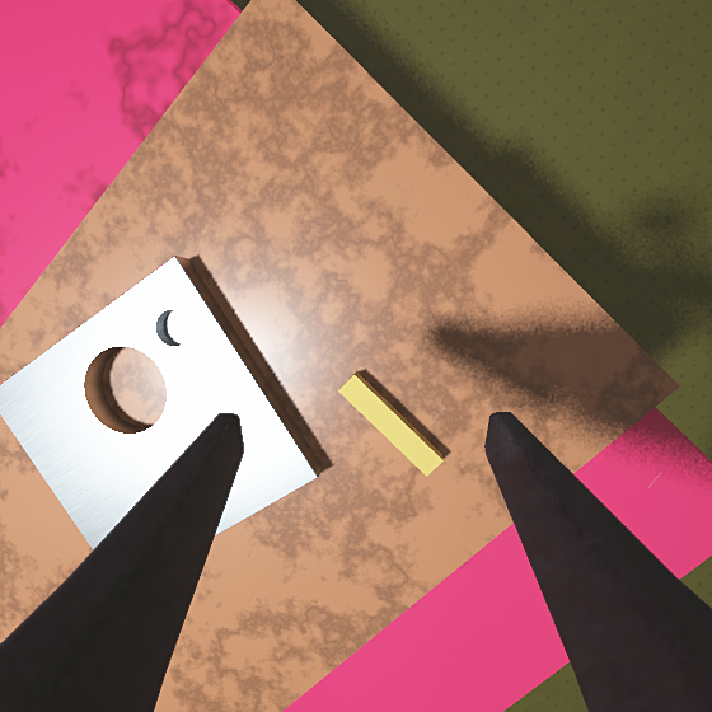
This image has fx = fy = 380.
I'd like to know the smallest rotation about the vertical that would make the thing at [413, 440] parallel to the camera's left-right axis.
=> 44 deg
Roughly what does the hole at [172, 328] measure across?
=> 19 mm
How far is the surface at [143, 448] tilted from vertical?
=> 90 deg
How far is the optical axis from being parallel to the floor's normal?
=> 9 deg
